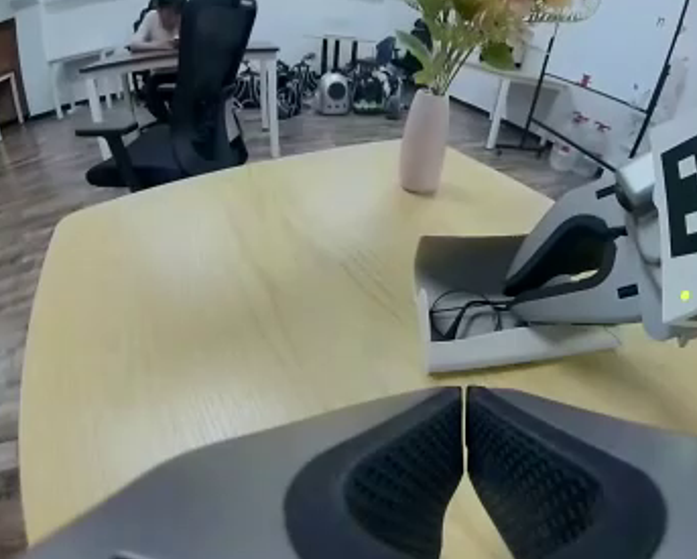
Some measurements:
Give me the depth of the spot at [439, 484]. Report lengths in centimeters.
9.5

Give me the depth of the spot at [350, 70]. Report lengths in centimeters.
337.5

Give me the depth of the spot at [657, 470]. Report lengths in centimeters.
3.8

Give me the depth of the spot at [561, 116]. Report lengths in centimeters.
249.9

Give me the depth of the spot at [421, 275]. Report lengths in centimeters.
26.3

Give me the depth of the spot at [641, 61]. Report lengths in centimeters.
106.6

